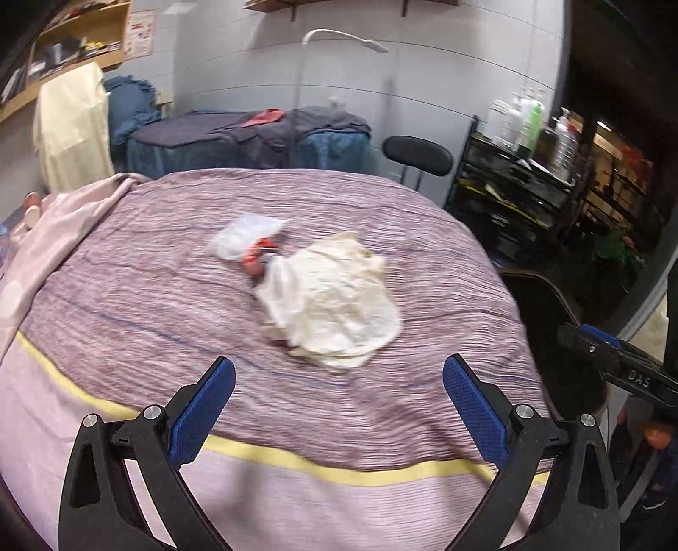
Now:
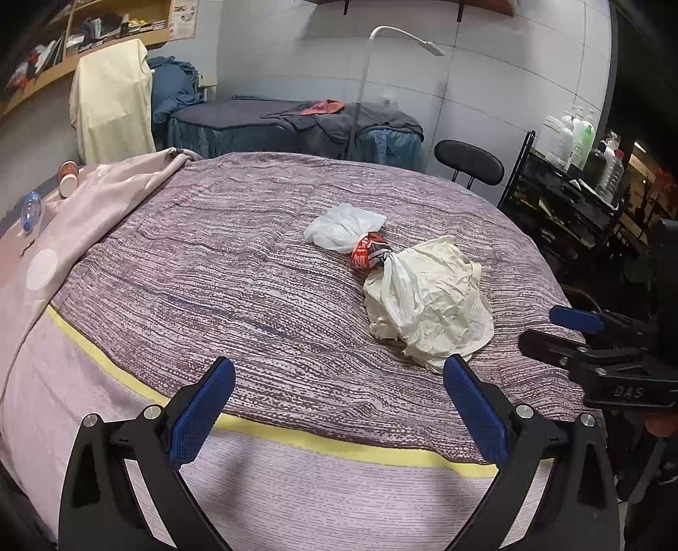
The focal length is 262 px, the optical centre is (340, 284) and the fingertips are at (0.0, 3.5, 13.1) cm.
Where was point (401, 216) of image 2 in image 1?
[307, 218]
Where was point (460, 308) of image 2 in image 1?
[355, 305]
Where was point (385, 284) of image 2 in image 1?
[269, 287]
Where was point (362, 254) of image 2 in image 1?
[252, 260]
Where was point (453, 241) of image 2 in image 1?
[356, 236]
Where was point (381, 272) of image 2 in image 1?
[266, 277]
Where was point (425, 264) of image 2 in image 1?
[317, 263]
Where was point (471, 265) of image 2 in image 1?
[372, 259]
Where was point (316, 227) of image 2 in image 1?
[217, 240]
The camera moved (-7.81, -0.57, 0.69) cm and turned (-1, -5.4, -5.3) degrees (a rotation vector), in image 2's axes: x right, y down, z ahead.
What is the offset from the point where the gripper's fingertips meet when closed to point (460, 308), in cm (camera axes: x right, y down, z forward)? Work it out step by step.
Same point in image 1: (355, 305)
Lens distortion: too large to triangulate
Estimated depth ≈ 22.3 cm
Right of the camera ≈ 11.1 cm
Down from the camera ≈ 2.3 cm
From the fingertips = (right, down, depth) - fingertips = (11.1, 2.3, 22.3) - (0.0, 3.5, 13.1) = (11.1, -1.2, 9.2) cm
Would the fingertips close on that exact spot? no
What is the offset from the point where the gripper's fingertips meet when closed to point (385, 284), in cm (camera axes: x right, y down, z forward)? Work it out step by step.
Same point in image 1: (269, 287)
Lens distortion: small
Corrected for the turn = (269, 287) rotated by (1, 5.4, 5.3) degrees = (295, 277)
Parallax in x = 295 - 385 = -90 px
Pixels from centre = 295 - 340 = -45 px
Depth = (focal length × move right - pixels from centre × move ahead) / parallax = (262 × (-7.81) - (-45) × 0.69) / (-90) = (-2046.22 - (-31.05)) / (-90) = -2015.17 / (-90) = 22.4 cm
Right of the camera = (x - centre x) × depth / focal length = (385 - 340) × 22.4 / 262 = 3.8 cm
Down from the camera = (y - centre y) × depth / focal length = (284 - 284) × 22.4 / 262 = 0.0 cm
From the fingertips = (right, down, depth) - fingertips = (3.8, 0.0, 22.4) - (0.0, 3.5, 13.1) = (3.8, -3.5, 9.3) cm
Would the fingertips close on that exact spot? no
